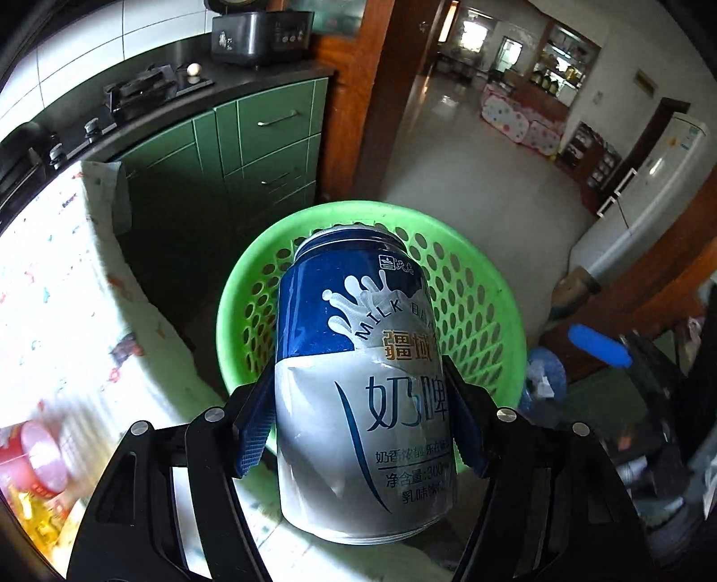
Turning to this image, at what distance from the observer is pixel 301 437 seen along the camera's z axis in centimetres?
7.7

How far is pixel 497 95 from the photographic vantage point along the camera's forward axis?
261.4cm

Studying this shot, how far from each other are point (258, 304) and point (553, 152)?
3945mm

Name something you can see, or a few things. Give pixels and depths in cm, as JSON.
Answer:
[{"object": "dented can", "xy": [358, 381], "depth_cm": 7.9}]

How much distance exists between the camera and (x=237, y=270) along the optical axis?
21.0 centimetres

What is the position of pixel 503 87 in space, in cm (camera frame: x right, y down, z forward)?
(234.1, -332.4, 318.2)

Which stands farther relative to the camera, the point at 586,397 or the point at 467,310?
the point at 586,397

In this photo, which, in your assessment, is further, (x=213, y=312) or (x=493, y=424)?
(x=213, y=312)

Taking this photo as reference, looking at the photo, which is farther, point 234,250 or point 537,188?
point 537,188

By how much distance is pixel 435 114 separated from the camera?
2475 mm

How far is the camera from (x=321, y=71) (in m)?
0.618

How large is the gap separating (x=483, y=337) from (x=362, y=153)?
2.736 ft

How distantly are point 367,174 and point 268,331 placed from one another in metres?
0.923

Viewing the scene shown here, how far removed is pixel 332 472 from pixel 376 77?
885 mm

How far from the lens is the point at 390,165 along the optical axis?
165.6 cm

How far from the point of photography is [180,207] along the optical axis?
22.17 inches

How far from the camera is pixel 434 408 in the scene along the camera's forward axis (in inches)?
3.30

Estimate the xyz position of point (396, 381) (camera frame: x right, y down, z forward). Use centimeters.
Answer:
(1.1, 2.8, 8.1)
